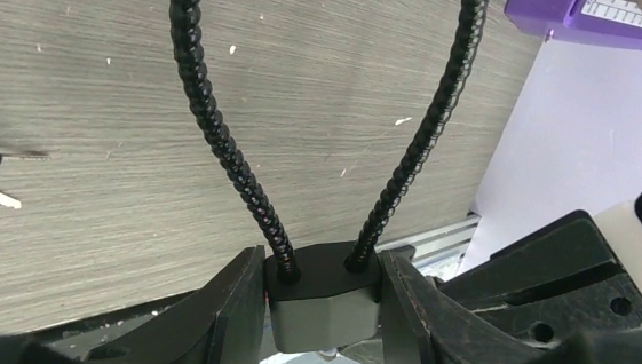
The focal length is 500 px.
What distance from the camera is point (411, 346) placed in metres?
0.082

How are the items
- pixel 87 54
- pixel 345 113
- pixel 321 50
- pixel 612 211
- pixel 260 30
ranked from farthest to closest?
pixel 345 113, pixel 321 50, pixel 260 30, pixel 87 54, pixel 612 211

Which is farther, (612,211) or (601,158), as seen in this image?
(601,158)

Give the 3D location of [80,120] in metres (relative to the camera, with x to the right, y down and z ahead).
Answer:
(-0.131, -0.033, 0.271)

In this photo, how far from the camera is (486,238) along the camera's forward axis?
80.7cm

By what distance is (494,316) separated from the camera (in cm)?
19.5

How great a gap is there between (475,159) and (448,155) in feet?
0.301

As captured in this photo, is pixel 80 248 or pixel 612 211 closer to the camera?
pixel 612 211

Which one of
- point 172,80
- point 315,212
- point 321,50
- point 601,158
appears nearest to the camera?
point 172,80

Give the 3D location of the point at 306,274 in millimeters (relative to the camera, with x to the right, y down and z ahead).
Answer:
(-4, 25, 135)

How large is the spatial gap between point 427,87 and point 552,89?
0.301 metres

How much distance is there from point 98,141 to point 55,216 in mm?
50

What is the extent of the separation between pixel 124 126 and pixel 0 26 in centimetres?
8.1

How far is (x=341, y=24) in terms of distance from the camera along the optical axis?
0.384 m

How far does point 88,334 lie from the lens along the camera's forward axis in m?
0.337

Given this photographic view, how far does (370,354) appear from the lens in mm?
183

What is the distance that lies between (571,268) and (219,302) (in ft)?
0.547

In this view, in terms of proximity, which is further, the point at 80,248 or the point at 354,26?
the point at 354,26

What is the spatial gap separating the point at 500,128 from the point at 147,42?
1.852 ft

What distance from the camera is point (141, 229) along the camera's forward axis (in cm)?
33.1

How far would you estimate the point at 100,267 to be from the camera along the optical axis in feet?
1.051

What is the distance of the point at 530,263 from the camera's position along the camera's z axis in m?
0.209

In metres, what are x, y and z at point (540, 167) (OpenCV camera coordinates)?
(0.330, -0.021, 0.734)
